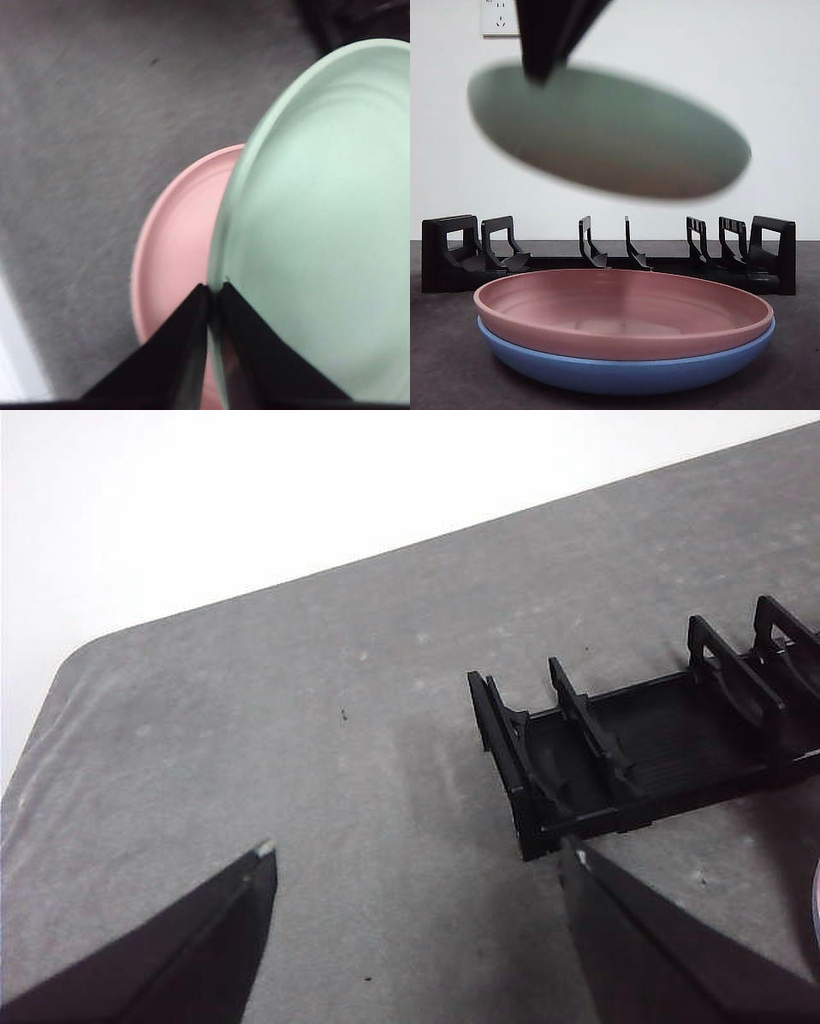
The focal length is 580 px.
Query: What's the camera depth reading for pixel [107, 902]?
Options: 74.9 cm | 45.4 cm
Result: 45.4 cm
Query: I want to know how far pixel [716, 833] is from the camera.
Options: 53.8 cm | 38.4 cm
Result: 38.4 cm
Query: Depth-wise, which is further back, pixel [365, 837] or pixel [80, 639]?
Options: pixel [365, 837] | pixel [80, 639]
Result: pixel [80, 639]
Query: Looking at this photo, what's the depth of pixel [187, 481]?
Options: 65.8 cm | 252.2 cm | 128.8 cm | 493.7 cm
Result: 65.8 cm
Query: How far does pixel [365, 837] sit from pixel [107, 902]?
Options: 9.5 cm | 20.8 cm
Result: 20.8 cm
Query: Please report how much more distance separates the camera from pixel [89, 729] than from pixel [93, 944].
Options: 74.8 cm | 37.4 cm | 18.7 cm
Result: 18.7 cm
